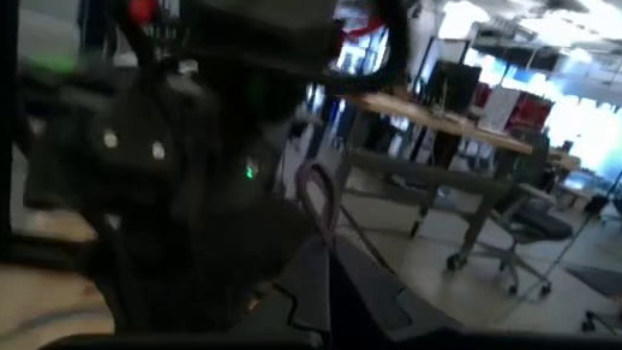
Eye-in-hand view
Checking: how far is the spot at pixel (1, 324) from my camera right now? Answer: About 46.4 cm
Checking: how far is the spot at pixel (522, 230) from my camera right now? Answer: About 313.1 cm
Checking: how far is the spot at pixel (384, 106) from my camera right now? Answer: About 234.2 cm
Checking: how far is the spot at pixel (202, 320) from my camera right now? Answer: About 16.4 cm
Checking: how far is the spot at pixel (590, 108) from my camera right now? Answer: About 478.6 cm
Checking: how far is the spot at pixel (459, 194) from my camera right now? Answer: About 321.5 cm
